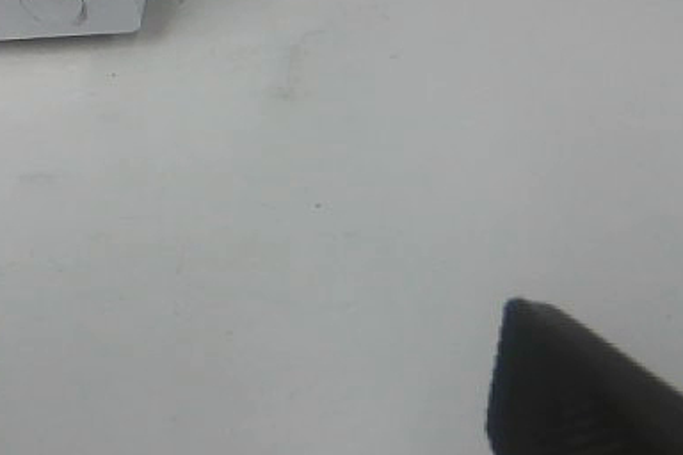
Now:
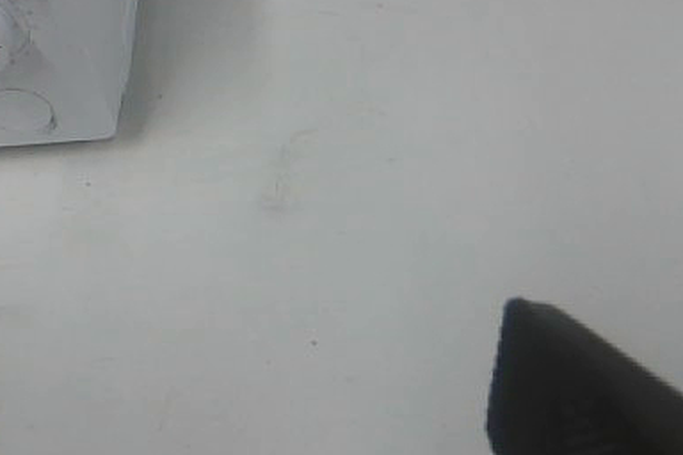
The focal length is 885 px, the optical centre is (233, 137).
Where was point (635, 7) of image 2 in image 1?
out of view
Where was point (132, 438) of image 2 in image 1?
[151, 284]
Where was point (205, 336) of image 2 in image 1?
[219, 203]
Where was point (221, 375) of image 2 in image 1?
[232, 235]
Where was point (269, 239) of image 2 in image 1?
[279, 123]
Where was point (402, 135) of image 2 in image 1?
[405, 37]
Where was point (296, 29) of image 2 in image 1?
out of view
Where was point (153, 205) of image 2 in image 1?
[173, 93]
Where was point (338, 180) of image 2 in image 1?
[345, 74]
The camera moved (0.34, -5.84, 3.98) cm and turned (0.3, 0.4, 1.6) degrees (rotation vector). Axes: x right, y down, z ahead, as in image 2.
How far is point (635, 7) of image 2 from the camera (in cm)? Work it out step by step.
Same point in image 1: out of view, so can't triangulate
Estimated depth: about 52.4 cm
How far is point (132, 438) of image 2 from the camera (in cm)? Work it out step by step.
Same point in image 1: (151, 284)
Lens distortion: small
With the camera's turn undone = (151, 284) rotated by (-0.3, -0.4, -1.6) degrees = (149, 291)
Shift in y = 291 - 438 = -147 px
Pixels from centre = 291 - 137 = 154 px
Depth = (focal length * move down - pixels from centre * move ahead) / shift = (885 * (-5.84) - 154 * 3.98) / (-147) = (-5168.4 - 612.92) / (-147) = -5781.32 / (-147) = 39.3 cm
